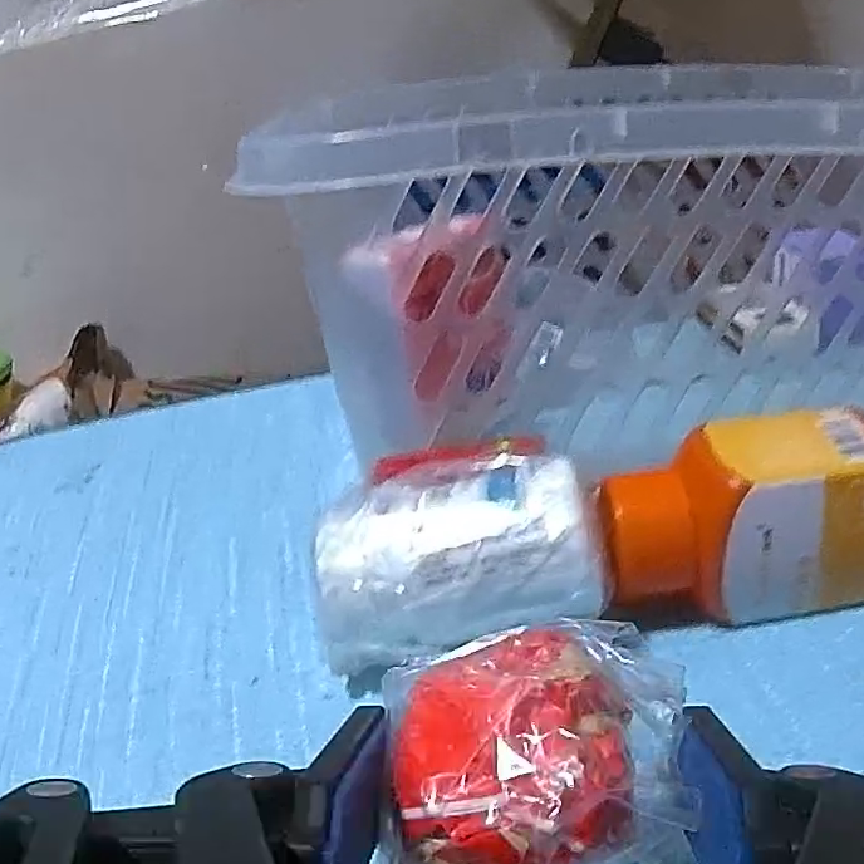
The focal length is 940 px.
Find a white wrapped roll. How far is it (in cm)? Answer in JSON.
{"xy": [457, 555], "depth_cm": 21.7}
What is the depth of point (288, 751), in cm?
21.7
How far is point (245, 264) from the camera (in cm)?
100.6
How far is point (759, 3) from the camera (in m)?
0.976
